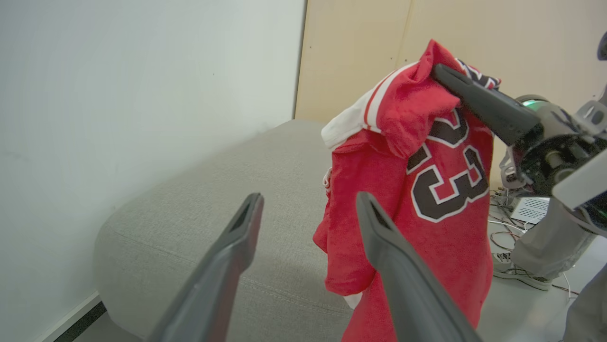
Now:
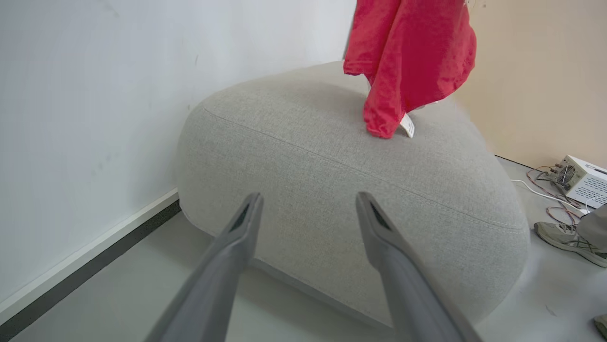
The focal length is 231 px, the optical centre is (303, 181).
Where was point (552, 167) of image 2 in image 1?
[496, 190]
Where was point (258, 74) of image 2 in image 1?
[192, 156]
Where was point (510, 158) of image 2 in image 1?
hidden
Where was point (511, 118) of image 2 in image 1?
hidden
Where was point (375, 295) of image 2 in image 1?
out of view
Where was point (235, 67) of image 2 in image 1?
[163, 159]
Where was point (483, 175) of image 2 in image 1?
hidden
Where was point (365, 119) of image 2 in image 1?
hidden
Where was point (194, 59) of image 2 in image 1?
[114, 167]
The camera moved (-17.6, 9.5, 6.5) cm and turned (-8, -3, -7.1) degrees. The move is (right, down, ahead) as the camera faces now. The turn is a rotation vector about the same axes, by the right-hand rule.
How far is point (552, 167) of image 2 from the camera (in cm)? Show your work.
Same point in image 1: (496, 190)
Lens distortion: too large to triangulate
Estimated depth ≈ 127.0 cm
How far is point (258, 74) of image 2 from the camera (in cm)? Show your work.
Same point in image 1: (192, 156)
Lens distortion: small
Without the rotation = (192, 156) rotated by (8, 3, 7.1) degrees = (209, 111)
Disparity in x = 209 - 258 = -49 px
Pixels from centre = 209 - 303 = -94 px
Depth = (focal length * move right - pixels from centre * move ahead) / disparity = (231 * (-17.6) - (-94) * 6.5) / (-49) = (-4065.6 - (-611)) / (-49) = -3454.6 / (-49) = 70.5 cm
